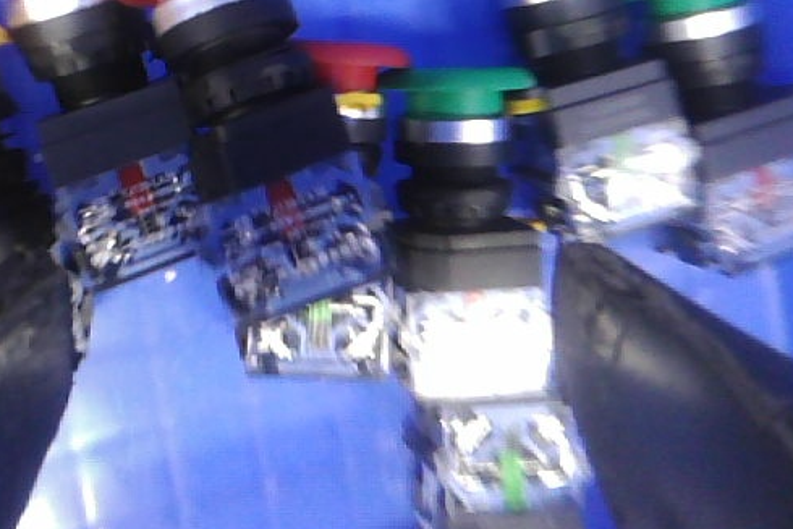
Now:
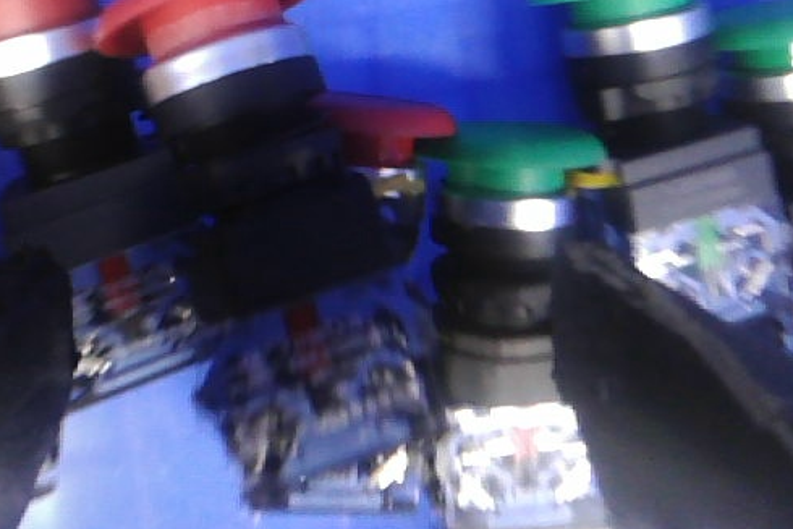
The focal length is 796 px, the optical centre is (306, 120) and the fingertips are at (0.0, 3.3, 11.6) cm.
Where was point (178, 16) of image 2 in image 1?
out of view
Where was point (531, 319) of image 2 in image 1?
[478, 217]
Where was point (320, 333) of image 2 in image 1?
[294, 202]
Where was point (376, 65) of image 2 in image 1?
[348, 22]
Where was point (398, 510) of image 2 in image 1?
[371, 377]
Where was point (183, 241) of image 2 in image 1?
[185, 153]
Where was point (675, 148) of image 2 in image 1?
[593, 77]
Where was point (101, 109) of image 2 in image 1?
[118, 46]
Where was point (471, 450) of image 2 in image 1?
[429, 328]
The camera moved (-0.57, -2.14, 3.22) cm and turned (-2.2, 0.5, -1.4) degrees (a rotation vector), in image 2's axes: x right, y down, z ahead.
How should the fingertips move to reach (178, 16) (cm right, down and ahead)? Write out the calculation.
Same point in image 1: out of view, so can't triangulate
Estimated depth ≈ 12.3 cm
Right of the camera = (x - centre x) × depth / focal length = (178 - 306) × 12.3 / 796 = -2.0 cm
Down from the camera = (y - centre y) × depth / focal length = (16 - 120) × 12.3 / 796 = -1.6 cm
From the fingertips = (right, down, depth) - fingertips = (-2.0, -1.6, 12.3) - (0.0, 3.3, 11.6) = (-2.0, -4.9, 0.7) cm
Between the fingers? no
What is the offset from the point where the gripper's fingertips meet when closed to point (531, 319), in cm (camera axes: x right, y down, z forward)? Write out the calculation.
Same point in image 1: (478, 217)
Lens distortion: small
Without the rotation = (478, 217) rotated by (2.2, -0.5, 1.4) degrees = (468, 190)
Disparity in y = 190 - 319 = -129 px
Pixels from centre = 190 - 120 = 70 px
Depth = (focal length × move down - pixels from centre × move ahead) / disparity = (796 × (-2.14) - 70 × 3.22) / (-129) = (-1703.44 - 225.4) / (-129) = -1928.84 / (-129) = 15.0 cm
Right of the camera = (x - centre x) × depth / focal length = (531 - 306) × 15.0 / 796 = 4.2 cm
Down from the camera = (y - centre y) × depth / focal length = (319 - 120) × 15.0 / 796 = 3.8 cm
From the fingertips = (right, down, depth) - fingertips = (4.2, 3.8, 15.0) - (0.0, 3.3, 11.6) = (4.2, 0.5, 3.4) cm
Between the fingers? no
